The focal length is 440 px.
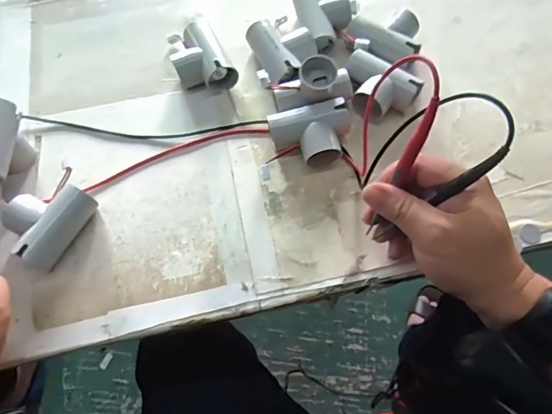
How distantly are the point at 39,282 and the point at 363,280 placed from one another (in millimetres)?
281

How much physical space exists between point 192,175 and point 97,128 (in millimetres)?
116

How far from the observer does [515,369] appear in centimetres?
29.5

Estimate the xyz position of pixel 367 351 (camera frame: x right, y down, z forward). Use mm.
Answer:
(221, 350, 1055)

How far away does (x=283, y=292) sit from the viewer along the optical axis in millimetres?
373

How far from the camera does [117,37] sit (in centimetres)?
49.5

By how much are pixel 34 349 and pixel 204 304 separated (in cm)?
14.6

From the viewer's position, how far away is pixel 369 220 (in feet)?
1.180

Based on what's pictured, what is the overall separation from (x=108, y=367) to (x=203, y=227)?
0.832 meters

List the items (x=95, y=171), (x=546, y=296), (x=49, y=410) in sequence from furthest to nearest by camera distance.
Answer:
(x=49, y=410) → (x=95, y=171) → (x=546, y=296)

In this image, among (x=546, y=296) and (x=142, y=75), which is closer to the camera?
(x=546, y=296)

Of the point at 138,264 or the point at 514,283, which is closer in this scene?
the point at 514,283

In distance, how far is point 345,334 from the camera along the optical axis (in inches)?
42.36

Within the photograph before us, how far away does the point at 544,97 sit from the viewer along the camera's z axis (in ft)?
1.448

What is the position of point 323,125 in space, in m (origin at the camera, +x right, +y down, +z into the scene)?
(0.044, -0.074, 0.402)

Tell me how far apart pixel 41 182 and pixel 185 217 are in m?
0.147

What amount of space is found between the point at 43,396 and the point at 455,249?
3.549 feet

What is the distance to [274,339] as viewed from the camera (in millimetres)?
1076

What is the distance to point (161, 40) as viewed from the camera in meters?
0.491

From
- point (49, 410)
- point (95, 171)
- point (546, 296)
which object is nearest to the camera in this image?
point (546, 296)

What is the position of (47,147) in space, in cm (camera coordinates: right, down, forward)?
(-22.7, -5.9, 44.2)

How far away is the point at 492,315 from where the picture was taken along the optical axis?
313 millimetres

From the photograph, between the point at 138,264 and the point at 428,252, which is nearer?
the point at 428,252
